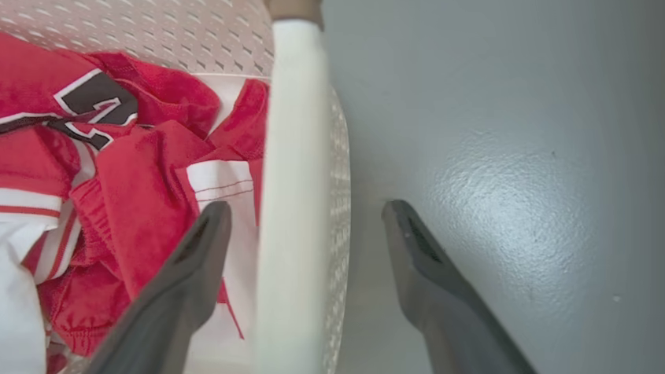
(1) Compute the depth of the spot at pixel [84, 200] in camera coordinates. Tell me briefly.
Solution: Estimated at 16.8 centimeters.
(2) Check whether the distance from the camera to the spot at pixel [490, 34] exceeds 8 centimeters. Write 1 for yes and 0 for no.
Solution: 1
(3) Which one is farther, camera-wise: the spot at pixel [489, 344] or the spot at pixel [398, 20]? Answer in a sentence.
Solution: It would be the spot at pixel [398, 20].
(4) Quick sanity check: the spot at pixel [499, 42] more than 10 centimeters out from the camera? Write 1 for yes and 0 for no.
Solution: 1
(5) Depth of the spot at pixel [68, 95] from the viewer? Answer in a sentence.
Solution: I'd estimate 16.9 centimeters.
